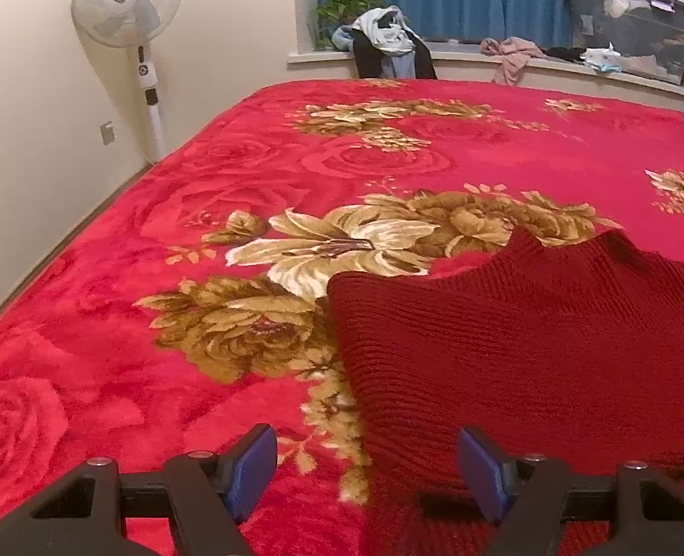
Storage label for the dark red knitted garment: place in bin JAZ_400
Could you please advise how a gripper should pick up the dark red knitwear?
Pinch a fold gently, without snagging
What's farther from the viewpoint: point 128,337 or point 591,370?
Point 128,337
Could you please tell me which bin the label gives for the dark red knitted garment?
The label gives bin JAZ_400.
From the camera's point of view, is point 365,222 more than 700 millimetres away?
No
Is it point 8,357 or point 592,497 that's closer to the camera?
Point 592,497
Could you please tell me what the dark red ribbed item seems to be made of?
Knitted yarn, possibly wool
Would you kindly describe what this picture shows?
A dark red knitted garment lies on a bed with a red floral cover, with a gripper in the foreground and a white fan and a windowsill with clothes on it in the background.
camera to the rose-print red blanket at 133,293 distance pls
Approximately 413 millimetres
